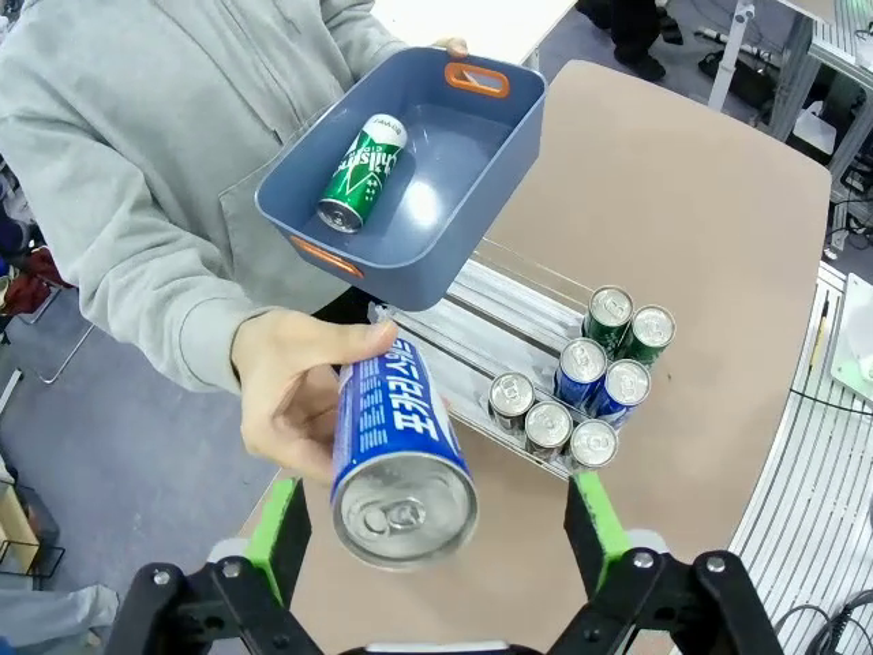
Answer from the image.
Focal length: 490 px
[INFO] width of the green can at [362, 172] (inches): 2.0
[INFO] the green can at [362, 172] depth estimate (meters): 0.475
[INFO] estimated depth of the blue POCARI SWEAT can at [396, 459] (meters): 0.178
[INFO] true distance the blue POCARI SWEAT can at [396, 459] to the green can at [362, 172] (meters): 0.368
